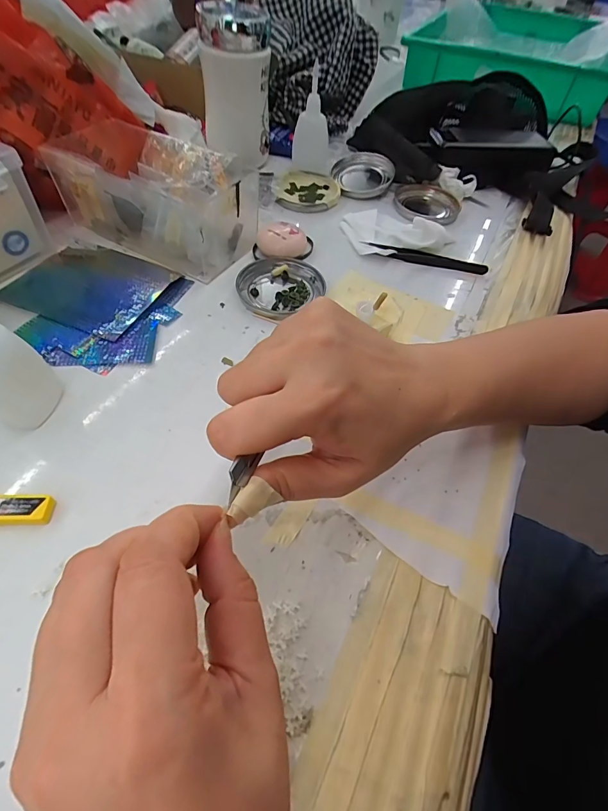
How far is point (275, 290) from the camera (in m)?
0.351
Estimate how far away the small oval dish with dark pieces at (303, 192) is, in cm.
46.2
